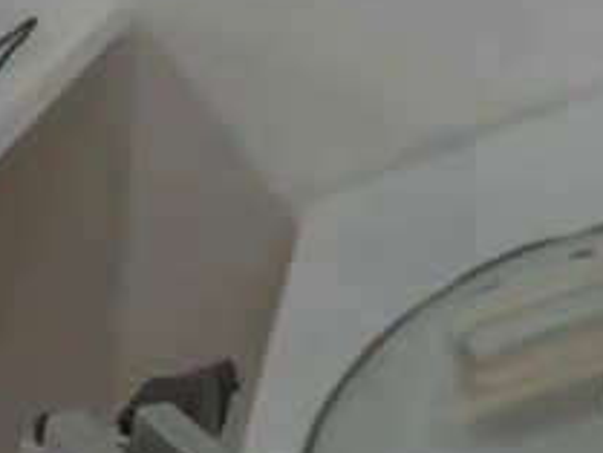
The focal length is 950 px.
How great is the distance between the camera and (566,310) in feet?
1.338

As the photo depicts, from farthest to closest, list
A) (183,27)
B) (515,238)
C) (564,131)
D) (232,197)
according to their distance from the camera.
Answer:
(232,197) > (183,27) > (564,131) > (515,238)

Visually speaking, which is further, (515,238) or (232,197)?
(232,197)

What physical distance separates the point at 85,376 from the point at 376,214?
0.350m

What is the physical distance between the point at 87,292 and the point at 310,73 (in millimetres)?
286

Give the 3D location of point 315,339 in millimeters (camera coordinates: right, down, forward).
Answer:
(10, 67, 582)

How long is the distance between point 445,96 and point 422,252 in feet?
0.526

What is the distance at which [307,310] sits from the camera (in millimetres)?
617

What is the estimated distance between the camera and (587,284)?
40.3 cm

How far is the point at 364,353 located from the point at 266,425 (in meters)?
0.067

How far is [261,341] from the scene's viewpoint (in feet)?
2.777

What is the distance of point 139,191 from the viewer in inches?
31.33

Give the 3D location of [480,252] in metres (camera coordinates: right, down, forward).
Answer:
(0.111, 0.015, 0.580)

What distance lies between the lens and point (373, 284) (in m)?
0.608

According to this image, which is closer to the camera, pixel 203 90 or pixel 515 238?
pixel 515 238

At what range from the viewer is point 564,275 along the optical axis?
409mm

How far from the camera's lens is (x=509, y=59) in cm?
69.7

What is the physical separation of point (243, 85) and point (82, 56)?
140mm

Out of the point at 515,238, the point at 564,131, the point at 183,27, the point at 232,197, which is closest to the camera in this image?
the point at 515,238

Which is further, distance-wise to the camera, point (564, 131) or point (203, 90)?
point (203, 90)

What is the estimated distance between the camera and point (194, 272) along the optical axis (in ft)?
2.705

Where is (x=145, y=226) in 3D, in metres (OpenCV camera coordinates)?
(-0.128, -0.002, 0.810)

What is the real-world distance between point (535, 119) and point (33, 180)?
1.348 ft
